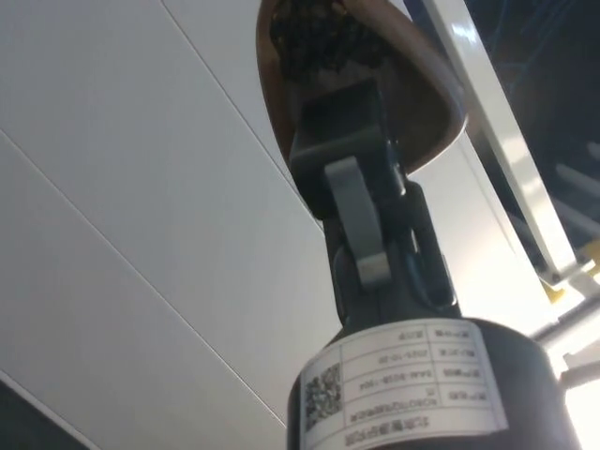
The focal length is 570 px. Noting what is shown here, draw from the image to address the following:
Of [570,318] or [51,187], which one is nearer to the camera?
[51,187]

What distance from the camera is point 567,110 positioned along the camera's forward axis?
2.715 m

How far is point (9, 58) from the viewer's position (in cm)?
107.7

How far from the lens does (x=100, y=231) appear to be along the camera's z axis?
48.11 inches

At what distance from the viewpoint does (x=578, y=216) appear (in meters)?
2.346

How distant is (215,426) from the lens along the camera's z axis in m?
1.402

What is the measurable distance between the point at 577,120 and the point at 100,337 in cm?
240.9

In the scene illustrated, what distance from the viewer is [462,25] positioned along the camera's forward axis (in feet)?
4.342

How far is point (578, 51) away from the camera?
264.2 centimetres

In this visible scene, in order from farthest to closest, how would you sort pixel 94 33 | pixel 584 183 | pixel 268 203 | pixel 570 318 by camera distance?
1. pixel 584 183
2. pixel 570 318
3. pixel 268 203
4. pixel 94 33

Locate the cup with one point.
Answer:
(427, 102)

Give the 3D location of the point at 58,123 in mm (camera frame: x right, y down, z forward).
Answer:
(-480, -221, 1135)

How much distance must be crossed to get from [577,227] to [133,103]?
1894 mm

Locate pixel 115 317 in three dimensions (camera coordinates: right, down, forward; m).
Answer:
(-0.416, 0.184, 1.283)

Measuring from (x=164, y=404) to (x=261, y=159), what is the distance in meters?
0.629

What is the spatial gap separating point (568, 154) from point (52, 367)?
245.9cm

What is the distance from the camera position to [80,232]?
47.97 inches

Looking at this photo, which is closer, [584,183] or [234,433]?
[234,433]
